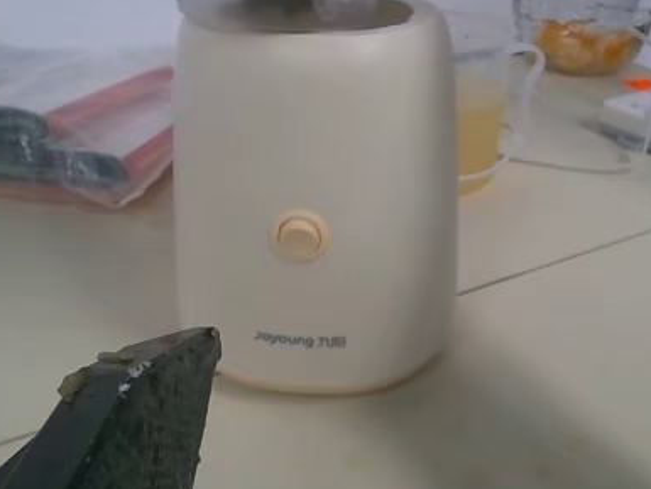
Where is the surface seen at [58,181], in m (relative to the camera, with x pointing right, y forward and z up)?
(-0.172, 0.456, 0.040)

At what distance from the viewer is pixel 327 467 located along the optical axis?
25.1cm

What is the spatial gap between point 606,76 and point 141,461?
760 millimetres

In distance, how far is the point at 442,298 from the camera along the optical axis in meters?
0.301

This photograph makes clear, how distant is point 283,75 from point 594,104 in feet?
1.637

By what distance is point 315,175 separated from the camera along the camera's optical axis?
0.249 meters

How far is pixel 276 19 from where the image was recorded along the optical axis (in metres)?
0.241

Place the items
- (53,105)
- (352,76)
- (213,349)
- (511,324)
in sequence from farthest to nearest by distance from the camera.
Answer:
(53,105)
(511,324)
(352,76)
(213,349)

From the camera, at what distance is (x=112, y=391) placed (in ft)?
0.235

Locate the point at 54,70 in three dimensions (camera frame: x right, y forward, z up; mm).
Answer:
(-198, 525, 128)

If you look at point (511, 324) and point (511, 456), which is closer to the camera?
point (511, 456)

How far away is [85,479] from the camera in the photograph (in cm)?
6.2

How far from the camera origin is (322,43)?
0.237m

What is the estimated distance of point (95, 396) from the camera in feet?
0.234

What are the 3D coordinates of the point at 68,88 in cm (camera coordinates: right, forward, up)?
(-17.3, 48.1, 10.5)

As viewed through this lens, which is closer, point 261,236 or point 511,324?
point 261,236

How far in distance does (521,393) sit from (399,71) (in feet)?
0.490

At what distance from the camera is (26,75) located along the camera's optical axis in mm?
505

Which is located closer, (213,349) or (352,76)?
(213,349)

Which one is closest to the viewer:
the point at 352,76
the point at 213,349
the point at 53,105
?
the point at 213,349

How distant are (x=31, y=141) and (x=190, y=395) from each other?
39.6 cm

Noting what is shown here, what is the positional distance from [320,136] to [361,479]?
0.128 m

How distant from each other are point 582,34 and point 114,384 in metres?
0.731
